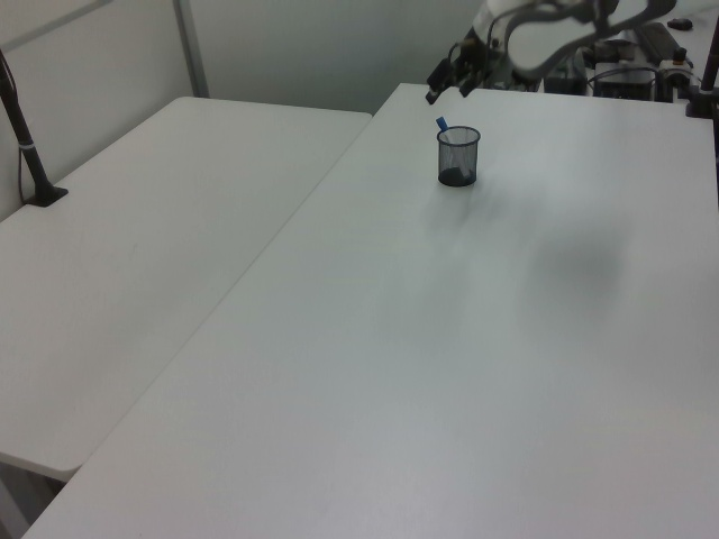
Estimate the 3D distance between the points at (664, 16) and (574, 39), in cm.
12.1
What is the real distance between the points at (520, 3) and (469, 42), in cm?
12.9
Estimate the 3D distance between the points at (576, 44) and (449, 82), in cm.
30.4
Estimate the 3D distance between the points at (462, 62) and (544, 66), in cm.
22.2
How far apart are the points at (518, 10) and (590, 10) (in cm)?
16.8
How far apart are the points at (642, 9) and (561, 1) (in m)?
0.16
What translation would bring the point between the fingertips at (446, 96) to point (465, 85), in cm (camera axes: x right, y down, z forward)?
3.9, -2.3, 1.2
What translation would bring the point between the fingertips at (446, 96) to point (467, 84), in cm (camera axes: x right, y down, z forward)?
4.3, -2.4, 0.6
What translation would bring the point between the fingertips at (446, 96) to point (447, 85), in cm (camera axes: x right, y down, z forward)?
-0.7, -0.1, -7.0
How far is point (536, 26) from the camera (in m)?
1.02
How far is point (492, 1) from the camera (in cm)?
113.8
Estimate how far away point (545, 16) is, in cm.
100.9
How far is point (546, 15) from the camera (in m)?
1.01
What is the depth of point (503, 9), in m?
1.12
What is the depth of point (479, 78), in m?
1.29
